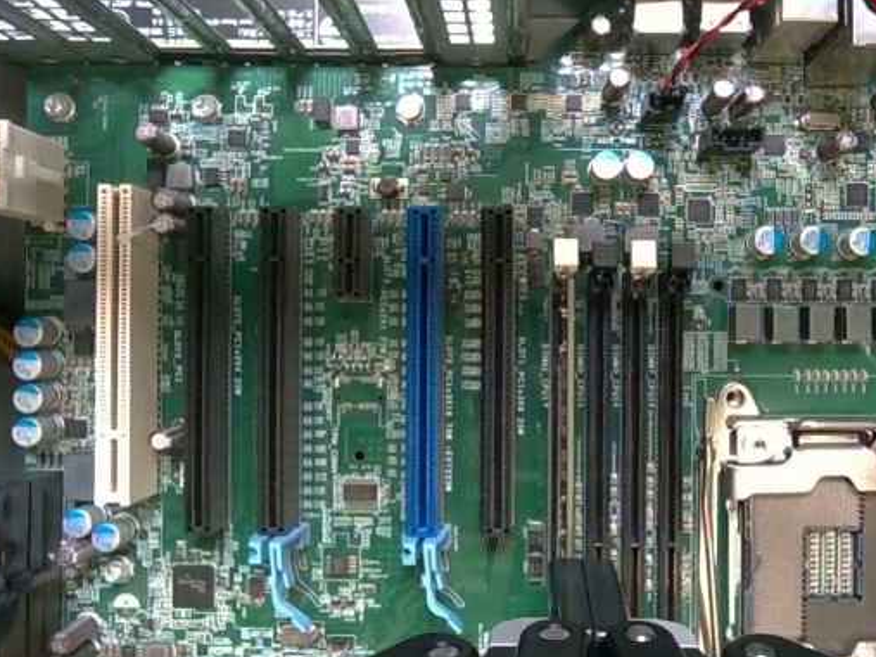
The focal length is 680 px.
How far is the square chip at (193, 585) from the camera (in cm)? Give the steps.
Physical size ≈ 1.3 cm
Edges: (193, 564), (193, 609)
Apparent size = 609 - 564 = 45 px
Depth = focal length × physical size / apparent size = 680 × 1.3 / 45 = 19.6 cm
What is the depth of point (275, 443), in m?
0.19
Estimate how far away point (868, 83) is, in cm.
19.9
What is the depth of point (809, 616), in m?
0.19
